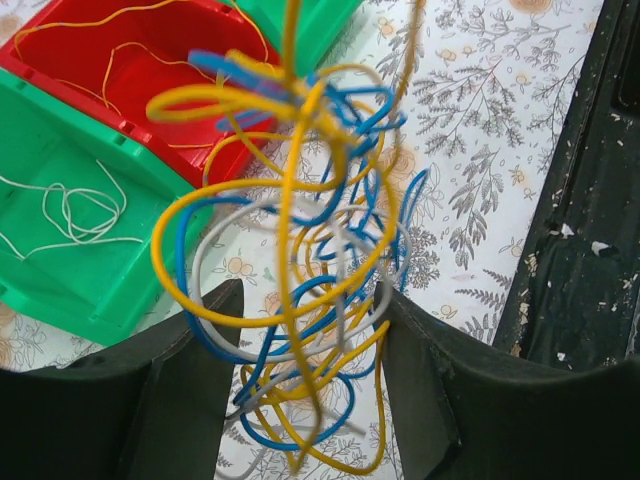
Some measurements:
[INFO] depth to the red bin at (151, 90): 0.352 meters
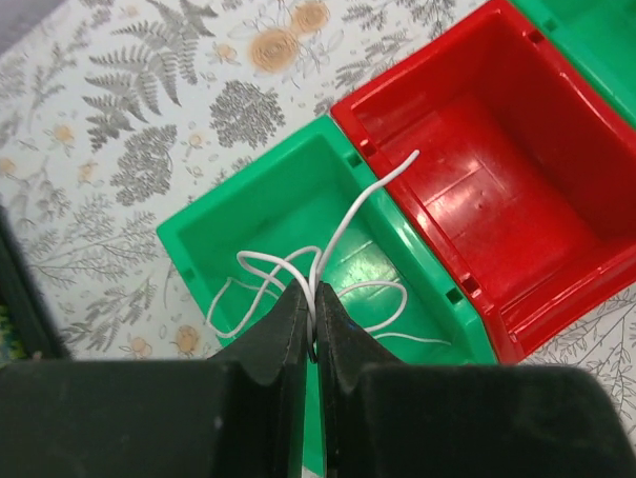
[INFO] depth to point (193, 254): 0.240 meters
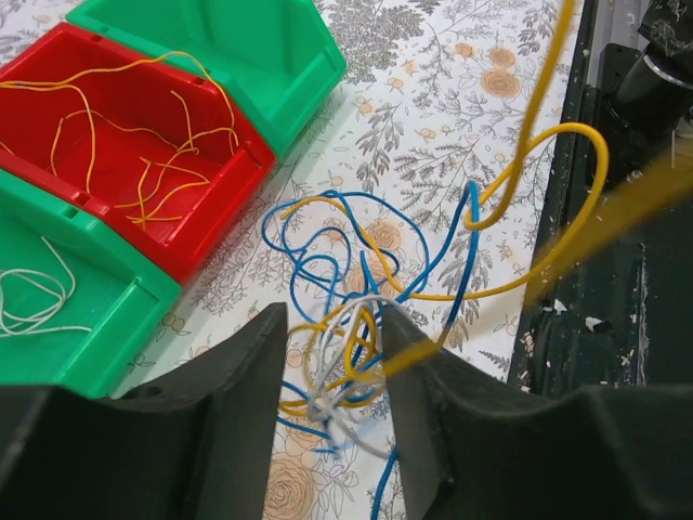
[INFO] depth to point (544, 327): 0.313 meters
